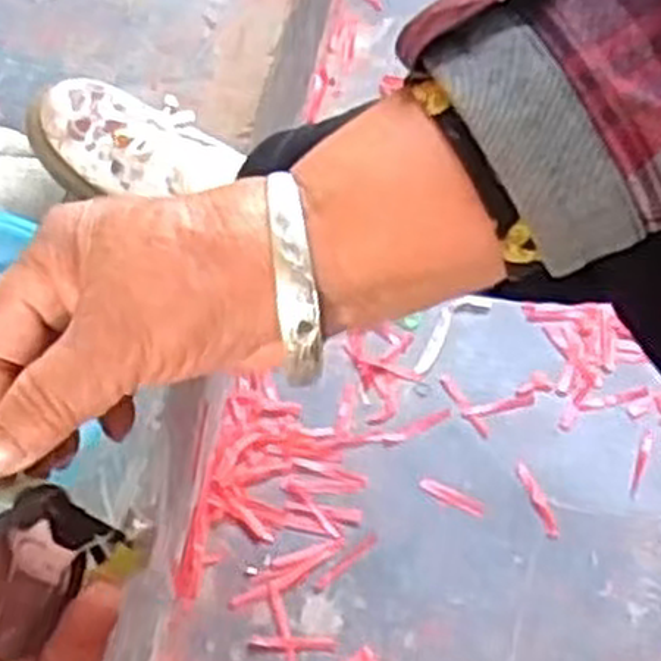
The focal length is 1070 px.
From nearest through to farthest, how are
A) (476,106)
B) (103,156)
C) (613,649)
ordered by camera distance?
(476,106), (103,156), (613,649)

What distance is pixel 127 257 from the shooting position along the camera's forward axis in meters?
0.293

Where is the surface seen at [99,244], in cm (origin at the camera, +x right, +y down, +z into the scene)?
(-6.6, -2.5, 29.7)

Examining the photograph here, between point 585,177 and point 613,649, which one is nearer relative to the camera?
point 585,177

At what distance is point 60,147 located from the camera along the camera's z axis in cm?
69.8

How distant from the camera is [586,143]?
0.290 metres

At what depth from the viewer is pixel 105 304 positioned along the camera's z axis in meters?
0.291

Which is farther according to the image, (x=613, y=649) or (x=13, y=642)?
(x=613, y=649)

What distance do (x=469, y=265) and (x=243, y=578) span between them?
56.9 cm

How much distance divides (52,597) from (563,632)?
0.574 meters

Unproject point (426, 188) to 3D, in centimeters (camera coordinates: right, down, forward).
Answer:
(2.6, -3.9, 29.2)

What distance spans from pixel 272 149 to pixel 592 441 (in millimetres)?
388

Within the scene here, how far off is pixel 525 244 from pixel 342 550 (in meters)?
0.570

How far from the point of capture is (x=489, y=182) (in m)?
0.292

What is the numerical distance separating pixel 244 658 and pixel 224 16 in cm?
50.5

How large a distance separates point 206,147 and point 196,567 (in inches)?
12.61

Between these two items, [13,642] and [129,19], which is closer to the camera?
[13,642]

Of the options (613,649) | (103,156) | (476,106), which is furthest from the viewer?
(613,649)

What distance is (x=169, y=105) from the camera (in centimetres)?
73.0

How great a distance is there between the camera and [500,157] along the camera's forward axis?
29.1cm

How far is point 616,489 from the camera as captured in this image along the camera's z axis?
0.878 m

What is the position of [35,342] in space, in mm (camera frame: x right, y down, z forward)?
(-87, 3, 312)

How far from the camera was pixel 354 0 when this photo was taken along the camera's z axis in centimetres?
116.9
